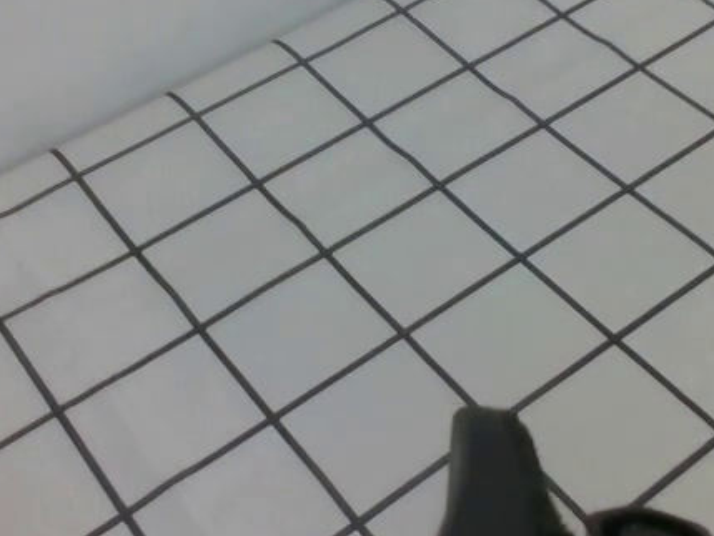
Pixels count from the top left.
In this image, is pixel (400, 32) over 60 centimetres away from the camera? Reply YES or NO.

NO

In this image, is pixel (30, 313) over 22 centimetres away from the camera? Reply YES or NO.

YES

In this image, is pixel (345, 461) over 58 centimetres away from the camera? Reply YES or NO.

NO

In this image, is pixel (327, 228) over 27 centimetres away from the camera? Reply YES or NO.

YES

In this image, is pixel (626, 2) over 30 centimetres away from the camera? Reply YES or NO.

YES

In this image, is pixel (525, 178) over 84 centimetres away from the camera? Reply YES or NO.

NO

